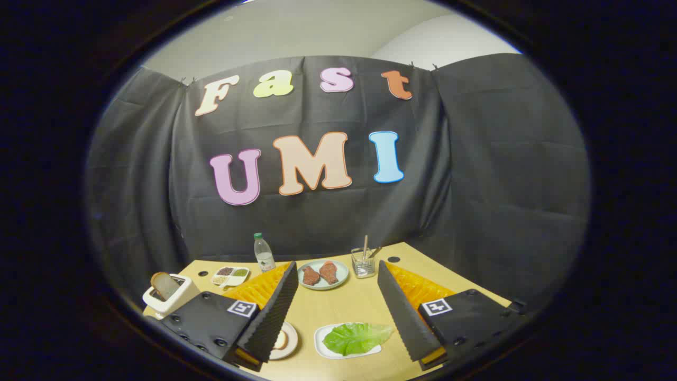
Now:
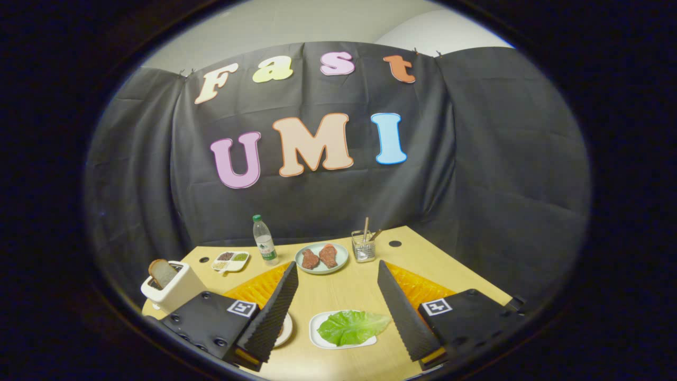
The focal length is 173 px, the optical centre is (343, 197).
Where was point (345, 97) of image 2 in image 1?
[344, 115]
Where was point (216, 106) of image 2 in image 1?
[216, 119]
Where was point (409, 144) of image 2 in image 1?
[405, 162]
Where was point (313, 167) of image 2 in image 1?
[312, 186]
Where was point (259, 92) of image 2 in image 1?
[259, 107]
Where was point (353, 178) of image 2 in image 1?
[352, 196]
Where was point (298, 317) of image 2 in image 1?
[302, 330]
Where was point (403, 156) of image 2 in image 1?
[400, 175]
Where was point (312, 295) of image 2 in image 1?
[314, 309]
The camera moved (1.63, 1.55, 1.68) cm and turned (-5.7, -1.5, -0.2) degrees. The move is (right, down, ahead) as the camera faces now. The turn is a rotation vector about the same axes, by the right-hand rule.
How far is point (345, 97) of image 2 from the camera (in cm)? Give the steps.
In image 1: (344, 115)
Lens distortion: too large to triangulate
Depth by eye ~ 73.6 cm
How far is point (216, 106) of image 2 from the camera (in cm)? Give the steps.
In image 1: (216, 119)
Lens distortion: too large to triangulate
Depth by eye ~ 63.2 cm
